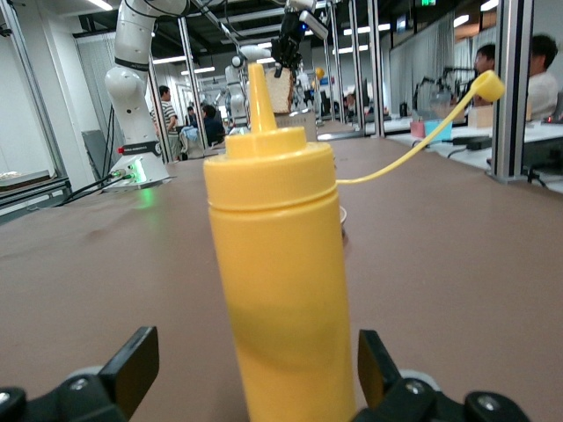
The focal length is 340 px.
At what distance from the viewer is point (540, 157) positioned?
699 mm

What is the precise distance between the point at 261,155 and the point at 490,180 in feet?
2.262

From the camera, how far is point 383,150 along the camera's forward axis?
1266 mm

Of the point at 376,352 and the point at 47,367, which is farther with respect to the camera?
the point at 47,367

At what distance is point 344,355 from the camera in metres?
0.166

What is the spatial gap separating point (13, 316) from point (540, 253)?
1.931ft

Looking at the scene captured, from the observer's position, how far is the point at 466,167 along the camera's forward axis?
2.694 ft

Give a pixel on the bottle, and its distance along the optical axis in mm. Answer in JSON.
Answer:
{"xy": [277, 265], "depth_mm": 140}

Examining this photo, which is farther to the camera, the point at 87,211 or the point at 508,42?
the point at 87,211

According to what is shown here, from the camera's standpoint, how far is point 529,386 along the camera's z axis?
8.13 inches

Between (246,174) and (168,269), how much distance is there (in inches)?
14.32

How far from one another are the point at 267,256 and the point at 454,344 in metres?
0.189

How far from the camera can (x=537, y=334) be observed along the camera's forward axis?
9.75 inches

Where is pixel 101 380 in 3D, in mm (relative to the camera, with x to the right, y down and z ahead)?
(-60, 56, 112)

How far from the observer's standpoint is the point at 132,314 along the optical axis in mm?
352

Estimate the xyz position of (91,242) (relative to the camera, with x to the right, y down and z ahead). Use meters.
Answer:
(-0.352, 0.055, 0.621)

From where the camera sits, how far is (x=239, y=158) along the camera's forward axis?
13.9cm
